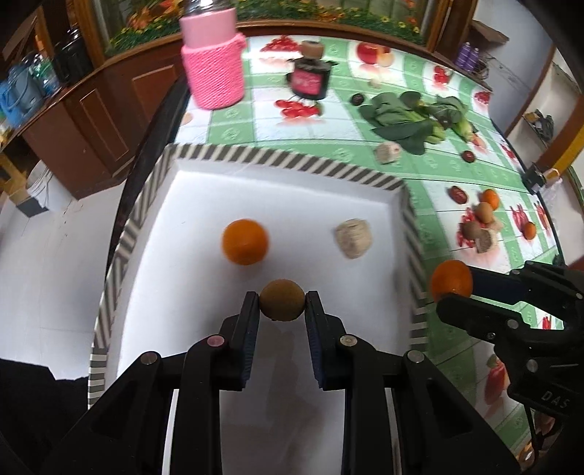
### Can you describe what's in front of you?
A large white tray with a striped rim fills the middle of the view, with a few round, fruit-like items over it and black gripper fingers around a brown one. Behind it is a green and white checked tablecloth printed with fruit, holding a pink knit-covered container, a dark jar, green leaves and more small produce. Another black gripper on the right is by an orange item.

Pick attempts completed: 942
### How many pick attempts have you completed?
I have completed 942 pick attempts.

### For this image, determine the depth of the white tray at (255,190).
~8.0 inches

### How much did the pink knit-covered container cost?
Can't tell from the photo.

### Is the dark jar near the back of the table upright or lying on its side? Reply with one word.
Upright

